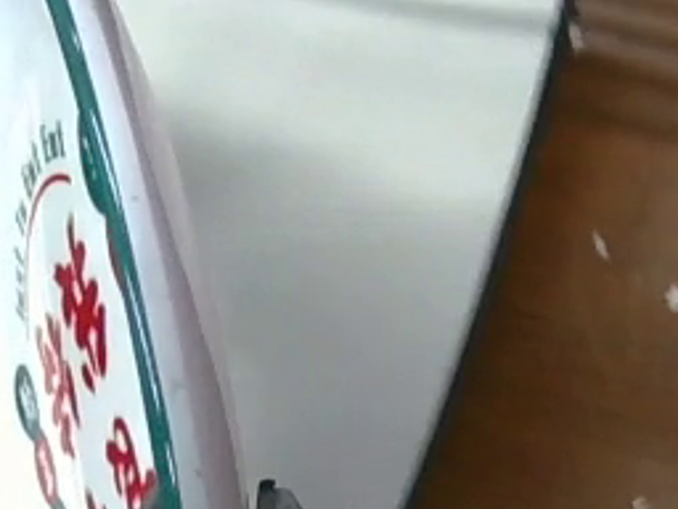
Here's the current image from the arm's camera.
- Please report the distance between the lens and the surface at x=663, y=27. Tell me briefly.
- I'd say 0.331 m.
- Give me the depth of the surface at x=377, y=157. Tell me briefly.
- 0.295 m, roughly.
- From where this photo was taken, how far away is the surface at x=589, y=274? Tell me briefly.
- It's 0.335 m away.
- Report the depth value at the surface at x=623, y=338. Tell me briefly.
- 0.329 m, roughly.
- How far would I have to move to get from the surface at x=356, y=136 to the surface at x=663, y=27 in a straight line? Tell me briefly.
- Estimated: 0.103 m.
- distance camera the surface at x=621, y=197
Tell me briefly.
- Its depth is about 0.332 m.
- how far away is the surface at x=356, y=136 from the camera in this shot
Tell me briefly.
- It's 0.299 m away.
